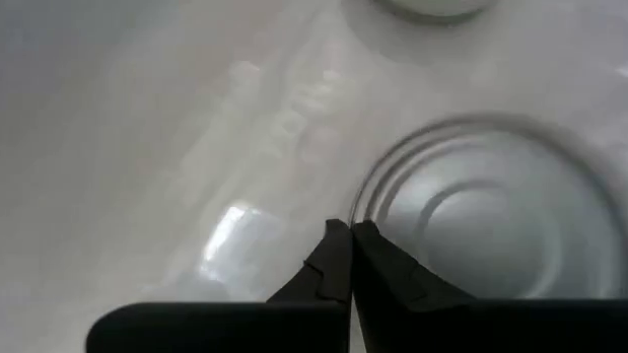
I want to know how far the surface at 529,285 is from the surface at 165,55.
14.4cm
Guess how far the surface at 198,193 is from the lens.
10.4cm
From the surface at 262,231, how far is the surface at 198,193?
2.4cm
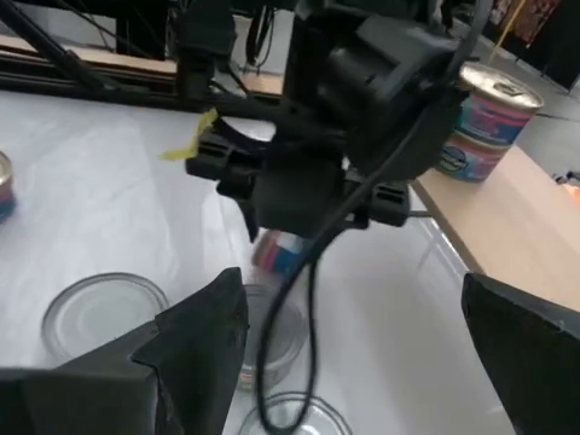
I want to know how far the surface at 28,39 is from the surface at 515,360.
63.7cm
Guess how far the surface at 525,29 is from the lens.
535.3cm
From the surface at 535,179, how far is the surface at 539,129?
376.6cm
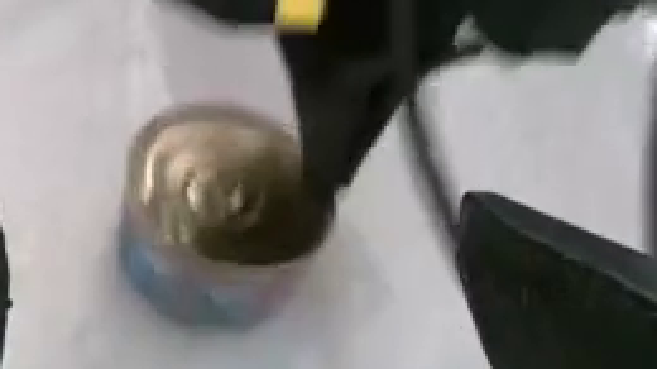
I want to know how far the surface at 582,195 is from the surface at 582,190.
0.4cm
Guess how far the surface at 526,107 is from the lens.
50.6cm
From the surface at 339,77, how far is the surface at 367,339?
12.5cm
